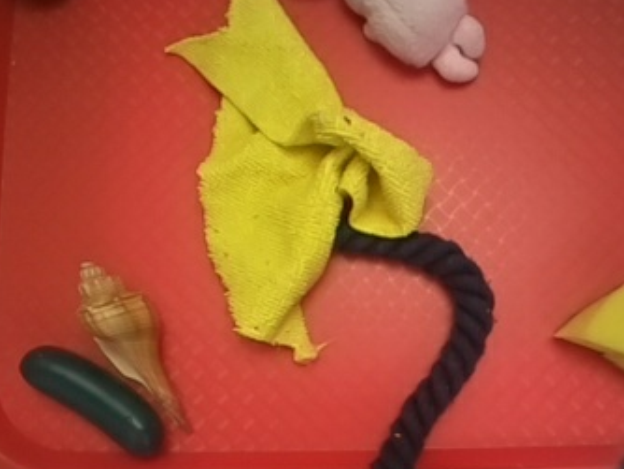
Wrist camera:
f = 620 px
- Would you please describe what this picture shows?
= A red tray holds a yellow cloth knotted around a dark rope, a spiral seashell, a smooth dark green elongated object, and parts of a pale plush-like item and a yellow object at the edges.
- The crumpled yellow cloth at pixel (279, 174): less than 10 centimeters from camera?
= No
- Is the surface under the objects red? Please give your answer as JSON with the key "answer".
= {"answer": "yes"}
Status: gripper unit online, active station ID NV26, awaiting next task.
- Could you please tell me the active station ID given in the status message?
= The active station ID is NV26.
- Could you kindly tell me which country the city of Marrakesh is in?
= Marrakesh is in Morocco.
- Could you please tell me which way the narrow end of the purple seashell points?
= The seashell is actually tan and brown rather than purple, and its long narrow end points toward the bottom of the photo.
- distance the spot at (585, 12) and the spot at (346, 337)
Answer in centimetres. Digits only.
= 19.6
